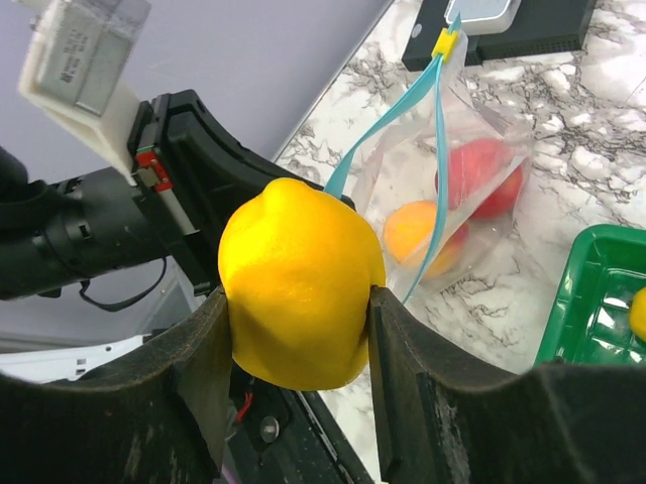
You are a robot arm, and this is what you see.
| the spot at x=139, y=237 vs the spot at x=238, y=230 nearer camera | The spot at x=238, y=230. |
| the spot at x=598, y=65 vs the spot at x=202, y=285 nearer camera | The spot at x=202, y=285. |
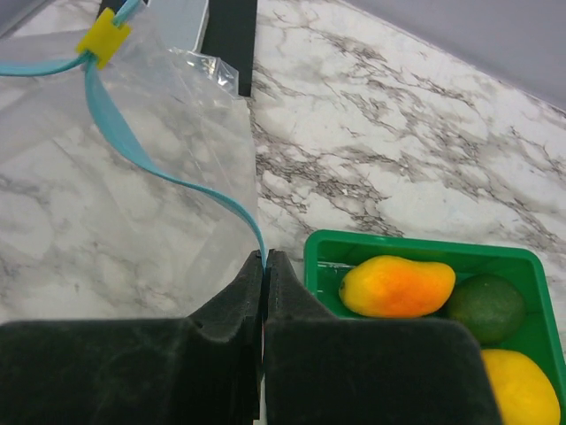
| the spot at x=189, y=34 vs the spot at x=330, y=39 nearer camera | The spot at x=189, y=34. |
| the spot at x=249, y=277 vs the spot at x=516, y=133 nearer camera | The spot at x=249, y=277. |
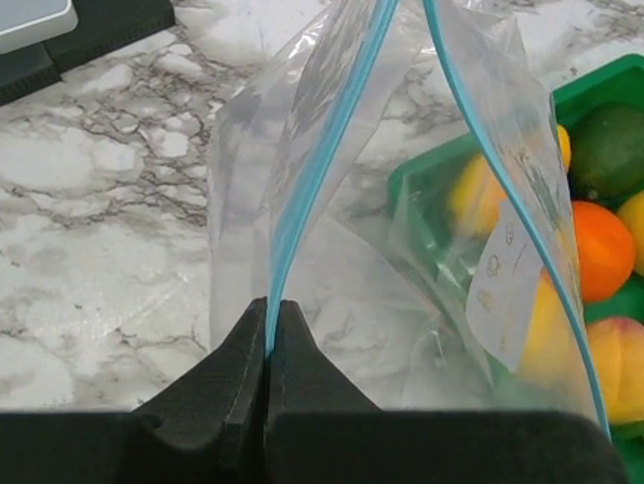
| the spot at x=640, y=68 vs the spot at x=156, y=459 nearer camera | The spot at x=156, y=459. |
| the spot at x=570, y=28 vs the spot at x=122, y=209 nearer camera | The spot at x=122, y=209. |
